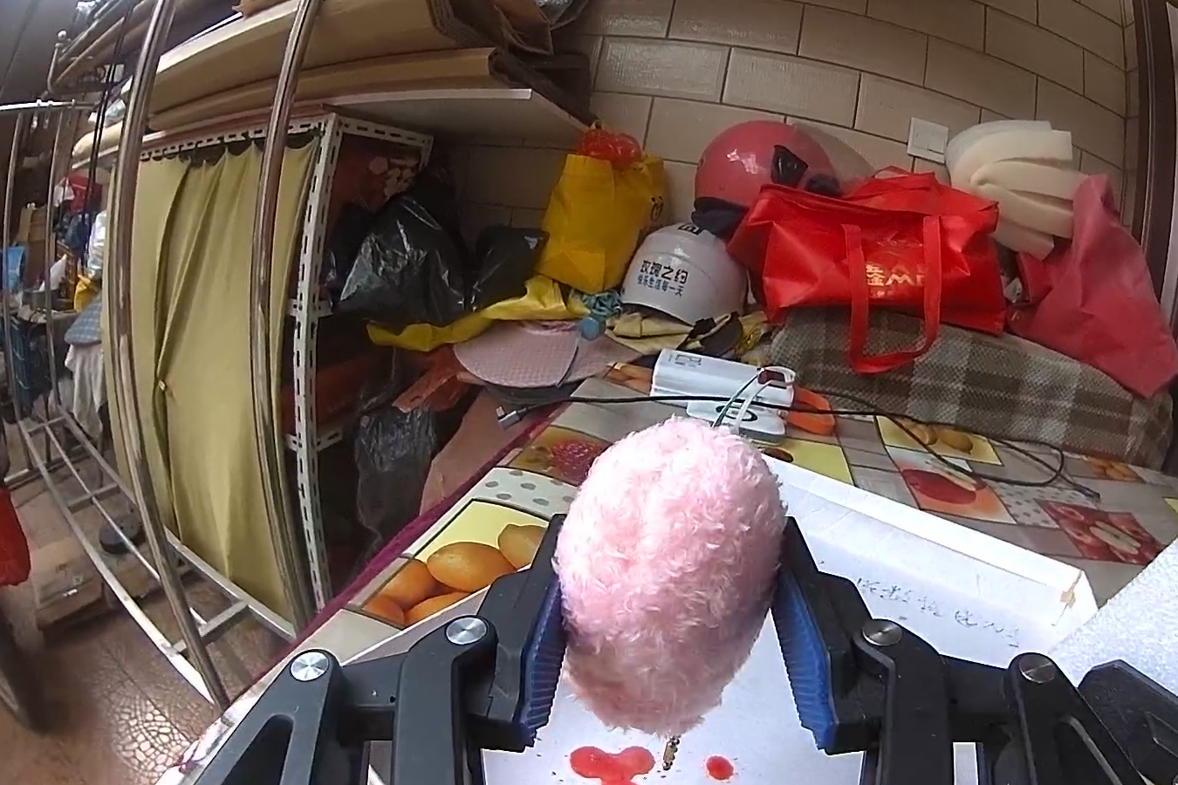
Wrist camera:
width across the pink pompom seen at (x=675, y=524):
4.0 centimetres
the pink pompom seen at (x=675, y=524) observed depth:
8.5 centimetres
